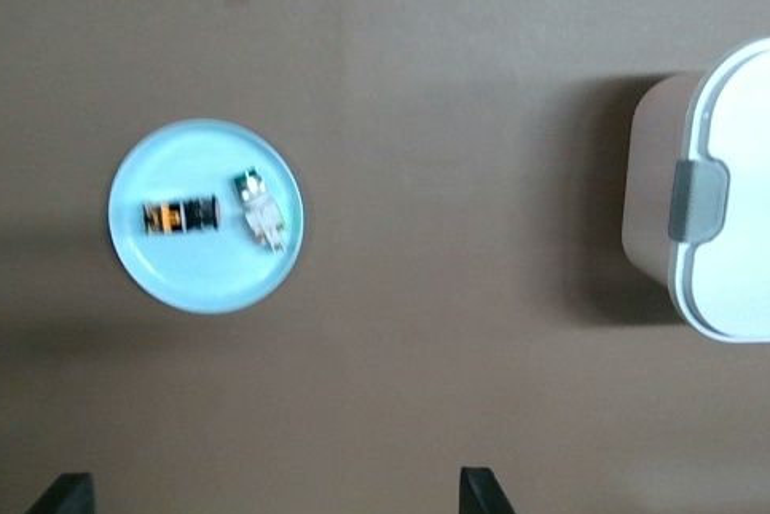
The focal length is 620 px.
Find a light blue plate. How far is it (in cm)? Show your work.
Location: (211, 270)
Edge pixels: (109, 216), (303, 216)
Size in the image = 303 − 109 = 194 px
True size ≈ 18.6 cm
Distance from the camera = focal length × true size / size in the image = 620 × 18.6 / 194 = 59.4 cm
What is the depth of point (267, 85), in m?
0.579
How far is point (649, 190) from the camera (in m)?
0.543
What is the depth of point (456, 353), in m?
0.651
